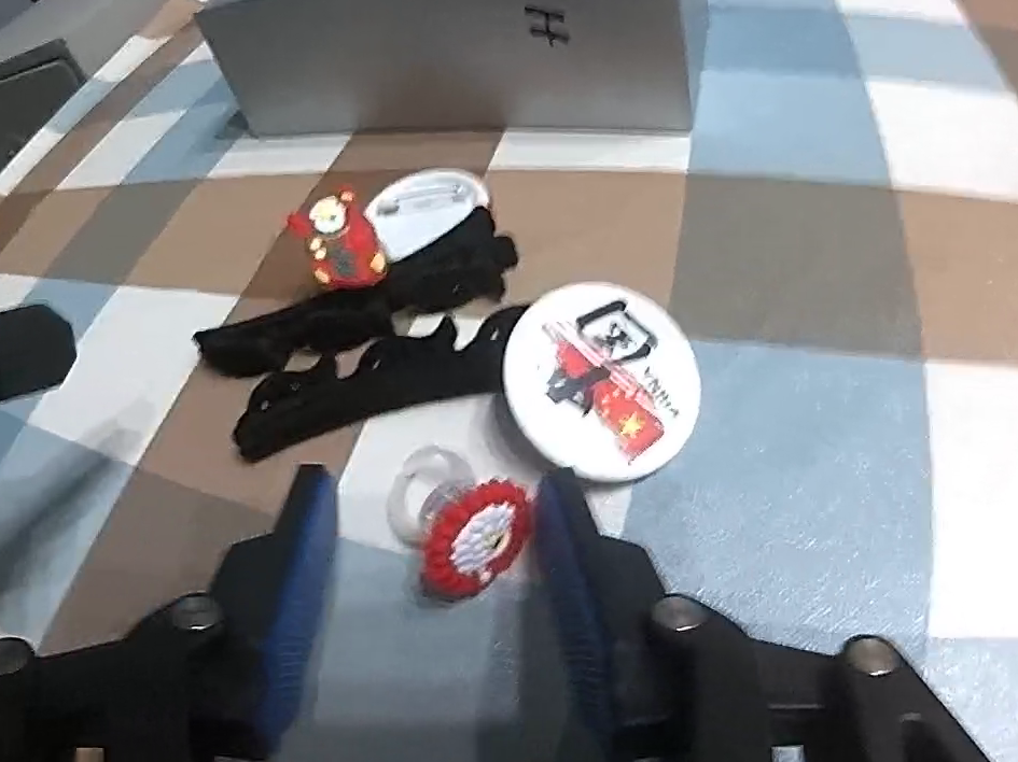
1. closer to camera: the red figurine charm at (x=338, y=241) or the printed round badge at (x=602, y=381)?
the printed round badge
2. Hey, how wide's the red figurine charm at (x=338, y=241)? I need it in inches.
0.7 inches
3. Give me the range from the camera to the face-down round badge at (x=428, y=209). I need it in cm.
20.0 centimetres
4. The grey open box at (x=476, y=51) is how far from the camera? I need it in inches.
8.0 inches
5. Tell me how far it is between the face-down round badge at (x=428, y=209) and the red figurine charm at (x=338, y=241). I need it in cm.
4.4 centimetres
